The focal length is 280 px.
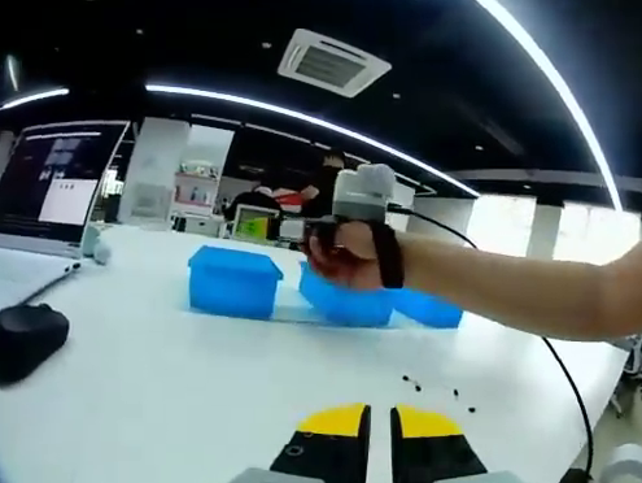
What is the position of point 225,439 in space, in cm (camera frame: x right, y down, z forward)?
(-5.9, 10.3, 11.4)

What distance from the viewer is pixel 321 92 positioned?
123.51 inches

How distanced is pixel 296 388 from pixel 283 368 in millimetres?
31

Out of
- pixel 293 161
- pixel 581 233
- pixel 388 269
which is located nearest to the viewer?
pixel 388 269

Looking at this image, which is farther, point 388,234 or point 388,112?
point 388,112

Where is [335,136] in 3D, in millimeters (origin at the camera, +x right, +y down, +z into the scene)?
(191, -1863, 4632)

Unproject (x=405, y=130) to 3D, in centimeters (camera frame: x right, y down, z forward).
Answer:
(113.7, -163.9, 360.1)

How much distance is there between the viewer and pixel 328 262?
32.8 centimetres

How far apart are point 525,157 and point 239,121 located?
480.8 cm

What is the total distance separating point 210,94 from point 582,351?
448.1 centimetres

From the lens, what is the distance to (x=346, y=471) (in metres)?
0.057

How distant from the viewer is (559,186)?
301.9 centimetres

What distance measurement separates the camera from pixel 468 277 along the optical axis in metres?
0.243

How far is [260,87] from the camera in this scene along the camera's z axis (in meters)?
3.213

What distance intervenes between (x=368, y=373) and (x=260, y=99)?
4.091 meters

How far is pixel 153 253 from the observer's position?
54.6 cm

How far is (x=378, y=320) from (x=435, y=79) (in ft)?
9.123

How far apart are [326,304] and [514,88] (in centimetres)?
279.3

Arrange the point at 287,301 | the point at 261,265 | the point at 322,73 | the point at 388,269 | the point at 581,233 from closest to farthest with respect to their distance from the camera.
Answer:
the point at 388,269
the point at 287,301
the point at 261,265
the point at 322,73
the point at 581,233

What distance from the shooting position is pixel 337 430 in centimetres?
7.9

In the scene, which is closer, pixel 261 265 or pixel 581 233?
pixel 261 265

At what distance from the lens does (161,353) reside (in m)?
0.184

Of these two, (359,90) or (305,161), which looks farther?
(305,161)
